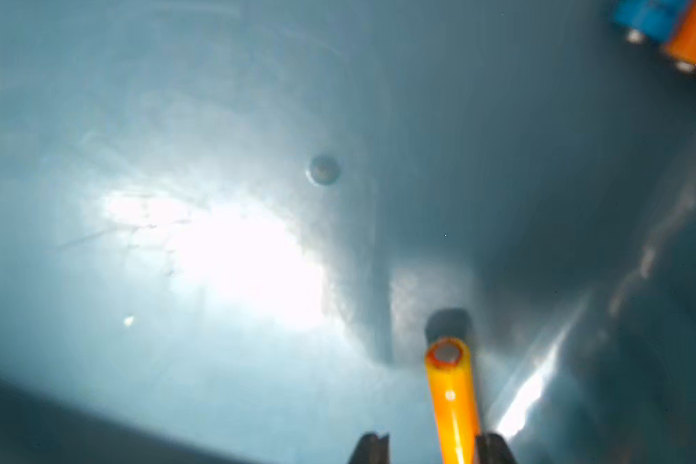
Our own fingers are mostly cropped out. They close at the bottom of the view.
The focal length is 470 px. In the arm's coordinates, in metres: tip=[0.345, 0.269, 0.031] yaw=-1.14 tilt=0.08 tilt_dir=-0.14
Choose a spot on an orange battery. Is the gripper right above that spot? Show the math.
Orange battery: at (450, 407)
Where the gripper would land: (417, 383)
Error right in the image ≈ 0.007 m
Error up in the image ≈ -0.001 m
Image right, in the arm's axes = (cos(yaw), sin(yaw)) = (cos(-1.14), sin(-1.14)) = (0.418, -0.909)
Image up, in the arm's axes = (-sin(yaw), cos(yaw)) = (0.909, 0.418)
Move = error right × image right + error up × image up = 0.007 × (0.418, -0.909) + (-0.001) × (0.909, 0.418) = (0.002, -0.007) m
Target = tip + move = (0.345, 0.269) + (0.002, -0.007) = (0.347, 0.262) m
Distance to move = √(0.002² + (-0.007)²) = 0.007 m
Lined up (within 0.02 m)? 0.007 < 0.02, so yes
